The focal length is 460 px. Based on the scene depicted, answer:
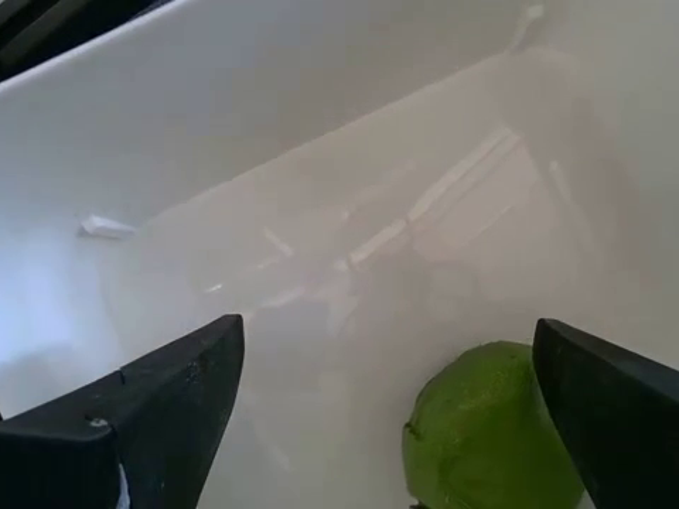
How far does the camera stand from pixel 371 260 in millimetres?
158

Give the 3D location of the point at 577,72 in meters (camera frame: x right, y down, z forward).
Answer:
(0.080, -0.061, 0.152)

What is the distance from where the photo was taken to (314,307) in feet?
0.525

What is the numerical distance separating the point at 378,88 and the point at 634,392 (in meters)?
0.122

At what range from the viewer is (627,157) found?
0.149m

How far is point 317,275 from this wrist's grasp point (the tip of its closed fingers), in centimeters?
5.7

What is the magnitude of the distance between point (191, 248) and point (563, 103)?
0.138 m

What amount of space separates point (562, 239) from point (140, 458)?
0.138 metres

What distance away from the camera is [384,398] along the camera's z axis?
0.511ft

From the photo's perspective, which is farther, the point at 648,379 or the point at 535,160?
the point at 535,160

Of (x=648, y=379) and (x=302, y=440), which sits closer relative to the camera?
(x=648, y=379)

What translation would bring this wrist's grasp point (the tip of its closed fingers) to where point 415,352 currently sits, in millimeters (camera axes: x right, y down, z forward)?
(13, 13, 46)

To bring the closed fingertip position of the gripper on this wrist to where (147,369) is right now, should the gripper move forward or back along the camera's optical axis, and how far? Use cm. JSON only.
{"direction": "back", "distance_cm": 3.4}

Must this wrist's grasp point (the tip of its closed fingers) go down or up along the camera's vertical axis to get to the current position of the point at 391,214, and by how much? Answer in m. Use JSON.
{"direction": "up", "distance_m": 0.034}

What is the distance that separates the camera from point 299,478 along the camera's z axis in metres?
0.160

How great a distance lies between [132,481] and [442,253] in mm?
117

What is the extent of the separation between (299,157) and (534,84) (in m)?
0.084

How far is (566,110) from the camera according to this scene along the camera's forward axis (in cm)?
15.2

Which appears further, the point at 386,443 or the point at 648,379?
the point at 386,443

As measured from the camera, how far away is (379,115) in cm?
16.1

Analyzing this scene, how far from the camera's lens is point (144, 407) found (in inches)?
2.55

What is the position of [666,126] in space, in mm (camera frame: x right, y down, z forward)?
(108, -42, 147)

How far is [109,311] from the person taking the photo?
167mm

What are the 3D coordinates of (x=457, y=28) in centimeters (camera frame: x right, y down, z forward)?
(4.0, -7.7, 15.5)

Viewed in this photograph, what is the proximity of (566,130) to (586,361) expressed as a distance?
9.6 cm
